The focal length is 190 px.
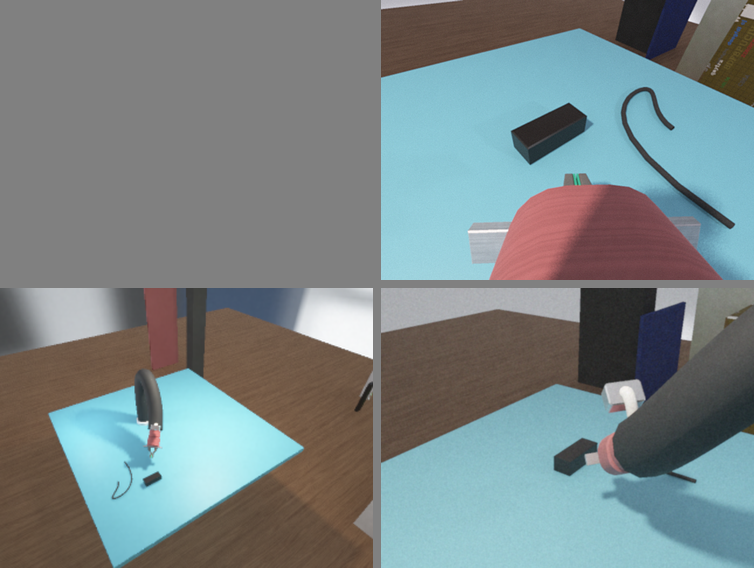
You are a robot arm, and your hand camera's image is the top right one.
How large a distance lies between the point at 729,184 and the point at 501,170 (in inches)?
9.51

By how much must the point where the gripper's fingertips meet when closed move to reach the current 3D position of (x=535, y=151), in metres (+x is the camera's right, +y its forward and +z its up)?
(-0.038, 0.067, 0.017)

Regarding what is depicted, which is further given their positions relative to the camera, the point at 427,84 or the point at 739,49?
the point at 739,49

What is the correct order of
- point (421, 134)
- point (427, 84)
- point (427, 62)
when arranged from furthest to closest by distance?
point (427, 62) → point (427, 84) → point (421, 134)

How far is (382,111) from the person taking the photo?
24.9cm

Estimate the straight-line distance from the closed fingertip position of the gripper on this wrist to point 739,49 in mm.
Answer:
1214

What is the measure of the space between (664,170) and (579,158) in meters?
0.091

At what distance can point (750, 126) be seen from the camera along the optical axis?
0.276 meters

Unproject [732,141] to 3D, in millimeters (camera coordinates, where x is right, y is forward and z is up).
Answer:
(213, 253, -3)

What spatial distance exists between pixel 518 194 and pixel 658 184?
0.466ft

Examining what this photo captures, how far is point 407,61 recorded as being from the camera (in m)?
2.070

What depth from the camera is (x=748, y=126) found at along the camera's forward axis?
10.85 inches

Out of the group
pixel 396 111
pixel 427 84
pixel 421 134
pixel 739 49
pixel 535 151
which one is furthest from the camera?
pixel 739 49

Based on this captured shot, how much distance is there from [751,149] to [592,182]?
0.702 feet

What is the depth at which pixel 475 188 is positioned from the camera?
18.7 centimetres

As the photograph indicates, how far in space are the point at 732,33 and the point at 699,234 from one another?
1147 mm

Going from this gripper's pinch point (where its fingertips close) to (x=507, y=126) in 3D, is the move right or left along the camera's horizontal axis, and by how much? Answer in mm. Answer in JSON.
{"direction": "left", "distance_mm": 81}

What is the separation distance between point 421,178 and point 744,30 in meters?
1.278

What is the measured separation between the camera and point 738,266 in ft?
0.512

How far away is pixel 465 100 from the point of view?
0.902ft

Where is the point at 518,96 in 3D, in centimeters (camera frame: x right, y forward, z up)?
(-7.3, 28.8, 6.4)

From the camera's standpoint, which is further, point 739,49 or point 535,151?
point 739,49

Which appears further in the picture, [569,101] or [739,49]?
[739,49]

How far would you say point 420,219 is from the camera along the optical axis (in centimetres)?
16.4

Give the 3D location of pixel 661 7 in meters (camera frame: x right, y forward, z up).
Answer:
(1.071, 2.218, 1.509)

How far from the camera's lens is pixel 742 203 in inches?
7.63
